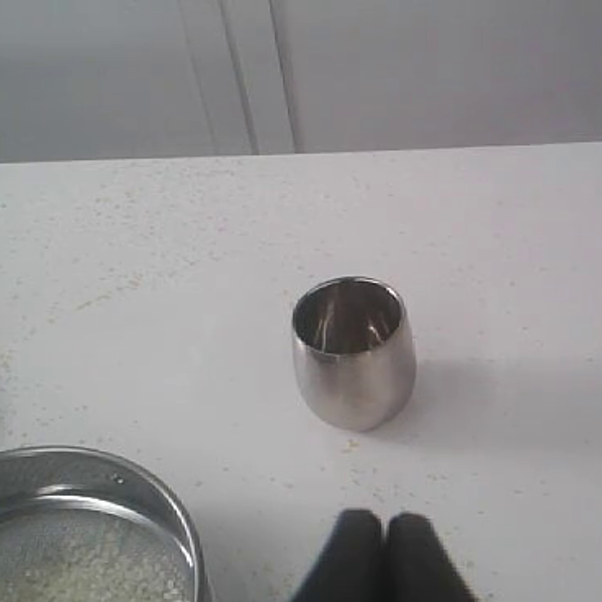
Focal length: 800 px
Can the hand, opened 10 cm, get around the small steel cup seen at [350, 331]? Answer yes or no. yes
